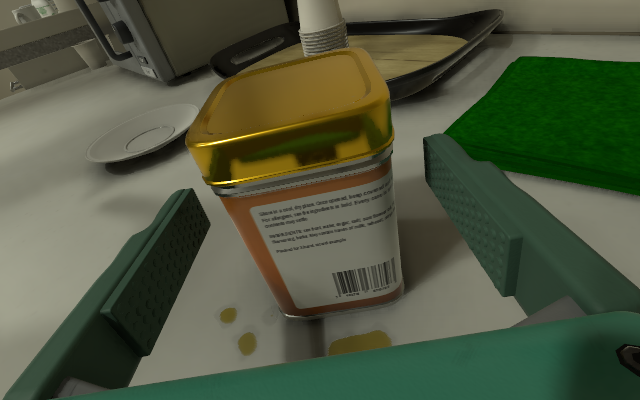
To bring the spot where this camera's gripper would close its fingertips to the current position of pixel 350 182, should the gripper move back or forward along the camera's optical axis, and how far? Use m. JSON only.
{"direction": "back", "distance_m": 0.027}

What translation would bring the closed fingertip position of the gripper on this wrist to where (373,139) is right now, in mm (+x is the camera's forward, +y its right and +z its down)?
(-38, 23, -13)

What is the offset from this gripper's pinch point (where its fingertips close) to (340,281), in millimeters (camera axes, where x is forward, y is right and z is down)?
(11, 15, 48)

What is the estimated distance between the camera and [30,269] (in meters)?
0.270

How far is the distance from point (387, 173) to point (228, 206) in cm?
6.4

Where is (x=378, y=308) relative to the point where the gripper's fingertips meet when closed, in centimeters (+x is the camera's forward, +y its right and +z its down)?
(2.6, 3.7, 6.6)

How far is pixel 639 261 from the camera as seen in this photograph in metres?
0.162

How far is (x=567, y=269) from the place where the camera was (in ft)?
0.209

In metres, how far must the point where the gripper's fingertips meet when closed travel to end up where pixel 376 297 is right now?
0.071

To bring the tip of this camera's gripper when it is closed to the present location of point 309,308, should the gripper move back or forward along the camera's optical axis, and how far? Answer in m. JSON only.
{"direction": "forward", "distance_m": 0.025}

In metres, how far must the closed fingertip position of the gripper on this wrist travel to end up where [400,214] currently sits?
0.101

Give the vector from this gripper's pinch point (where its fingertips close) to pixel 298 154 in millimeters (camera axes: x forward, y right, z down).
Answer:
(-38, -2, -8)

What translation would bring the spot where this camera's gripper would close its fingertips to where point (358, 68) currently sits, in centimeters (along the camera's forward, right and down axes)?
(-1.4, 2.1, -4.7)

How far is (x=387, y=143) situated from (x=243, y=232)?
71 millimetres

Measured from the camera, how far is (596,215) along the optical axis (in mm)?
188

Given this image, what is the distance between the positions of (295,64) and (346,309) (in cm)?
13.0

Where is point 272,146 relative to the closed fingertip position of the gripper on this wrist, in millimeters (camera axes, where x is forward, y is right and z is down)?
(-40, -11, -11)

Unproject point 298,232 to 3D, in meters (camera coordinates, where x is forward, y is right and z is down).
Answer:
(0.134, -0.009, 0.014)

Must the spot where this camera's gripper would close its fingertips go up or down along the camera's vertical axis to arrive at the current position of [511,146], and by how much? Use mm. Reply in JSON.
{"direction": "up", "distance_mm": 33}

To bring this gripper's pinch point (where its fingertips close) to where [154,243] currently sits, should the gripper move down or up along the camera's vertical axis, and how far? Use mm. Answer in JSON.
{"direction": "down", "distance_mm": 23}
